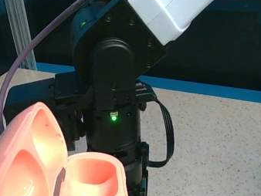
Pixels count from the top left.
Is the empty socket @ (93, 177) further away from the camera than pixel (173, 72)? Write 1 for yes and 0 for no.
0
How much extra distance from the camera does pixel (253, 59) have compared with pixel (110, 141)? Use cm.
43.1 cm.
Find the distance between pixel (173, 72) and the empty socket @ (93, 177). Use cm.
71.1 cm.
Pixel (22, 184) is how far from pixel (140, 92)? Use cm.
22.4 cm.
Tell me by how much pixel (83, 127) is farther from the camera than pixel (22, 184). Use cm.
22.9 cm.
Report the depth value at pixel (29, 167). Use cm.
6.7 cm.
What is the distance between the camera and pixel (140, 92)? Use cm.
28.3 cm.
